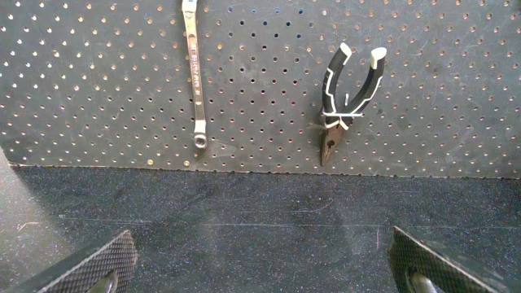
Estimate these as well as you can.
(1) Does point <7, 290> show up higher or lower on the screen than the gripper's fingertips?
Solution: Lower
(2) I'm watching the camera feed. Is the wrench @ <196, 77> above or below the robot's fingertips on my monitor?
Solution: Above
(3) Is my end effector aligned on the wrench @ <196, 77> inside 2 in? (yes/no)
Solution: No
